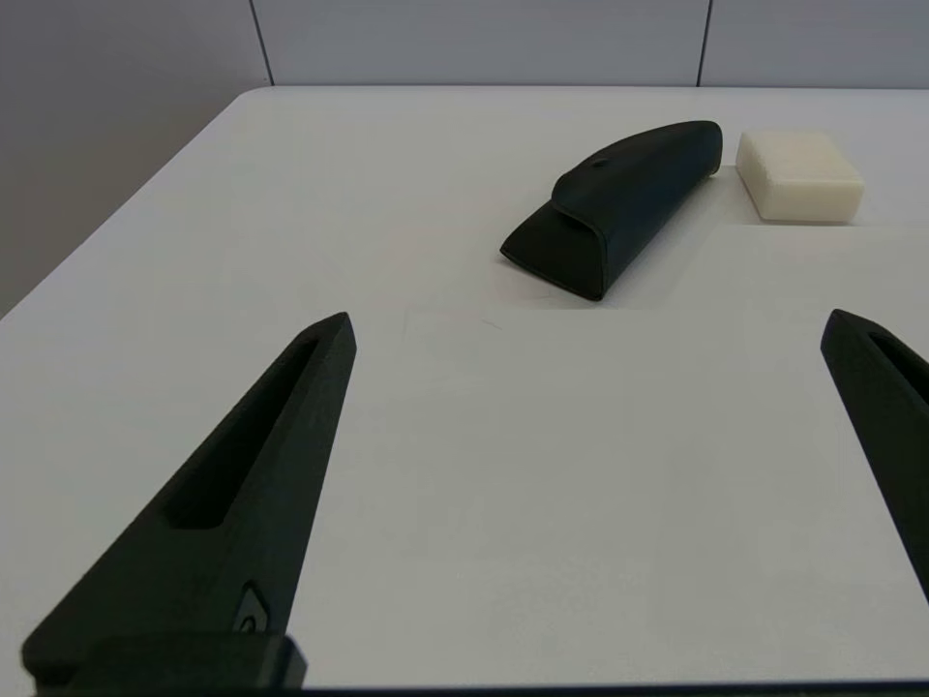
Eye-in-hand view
- The block at pixel 798,176 — how wide is it in reality? Answer in a sentence.
- From the image, the width of the block at pixel 798,176 is estimated at 7.8 cm.
- Say the depth of the block at pixel 798,176. Answer in a sentence.
- The distance from the camera to the block at pixel 798,176 comes out to 38.2 cm.
